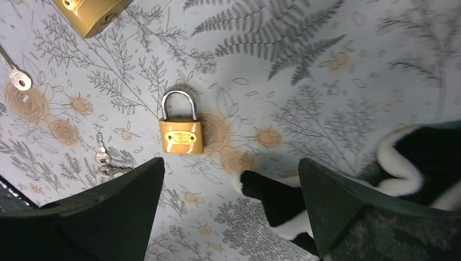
Which direction, left or right, aligns the end effector with the brass padlock near [180, 128]?
A) right
B) left
B) left

How much does the wrist need to advance for the fingertips to be even with the shackle?
A) 70 millimetres
B) 243 millimetres
C) 130 millimetres
A) 70 millimetres

In the direction the gripper is pointing, how far off is the key near [21, 81]?
A) 47 millimetres
B) 88 millimetres
C) 164 millimetres
D) 306 millimetres
B) 88 millimetres

Along the approach direction, how far must the gripper still advance to reach the brass padlock near [180, 128]?
A) 70 millimetres
B) 49 millimetres
C) 99 millimetres
D) 34 millimetres
B) 49 millimetres

Is the gripper more to the left than the key near [21, 81] is?
A) No
B) Yes
A) No

how far sideways is the shackle from the tool tip
A) left: 48 millimetres
B) right: 48 millimetres
A) left: 48 millimetres

